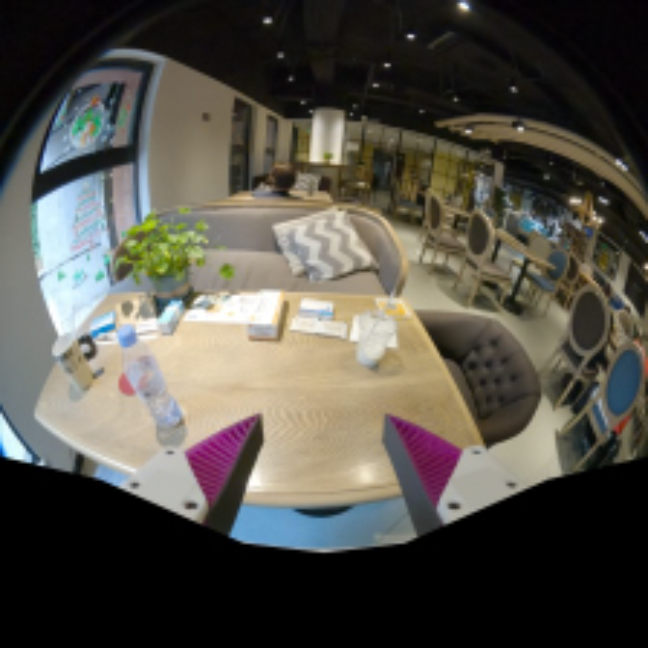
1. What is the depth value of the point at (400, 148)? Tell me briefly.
Roughly 501.9 cm.
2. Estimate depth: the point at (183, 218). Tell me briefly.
Estimated at 146.0 cm.
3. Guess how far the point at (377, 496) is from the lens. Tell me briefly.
Roughly 33.2 cm from the viewpoint.
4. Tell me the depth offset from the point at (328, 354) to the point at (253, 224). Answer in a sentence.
The point at (253, 224) sits 92.1 cm further back.
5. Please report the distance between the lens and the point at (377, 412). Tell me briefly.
47.7 cm or so.
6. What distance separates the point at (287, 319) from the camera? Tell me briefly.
69.9 cm.
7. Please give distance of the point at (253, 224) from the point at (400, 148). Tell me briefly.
561.5 cm or so.
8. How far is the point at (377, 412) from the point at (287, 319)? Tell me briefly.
Straight line: 35.8 cm.
